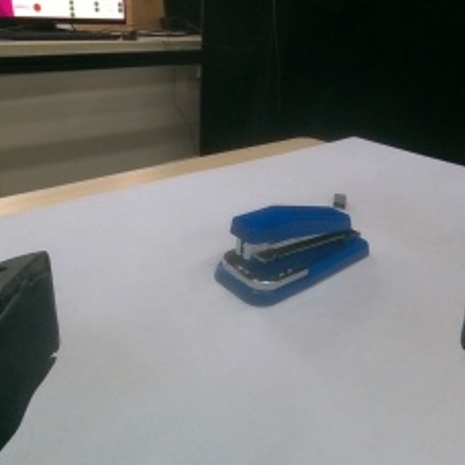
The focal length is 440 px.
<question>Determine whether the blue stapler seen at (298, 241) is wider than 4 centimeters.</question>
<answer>yes</answer>
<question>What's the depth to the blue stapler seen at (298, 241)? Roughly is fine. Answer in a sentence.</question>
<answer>In camera coordinates, the blue stapler seen at (298, 241) has a depth of 0.33 meters.</answer>
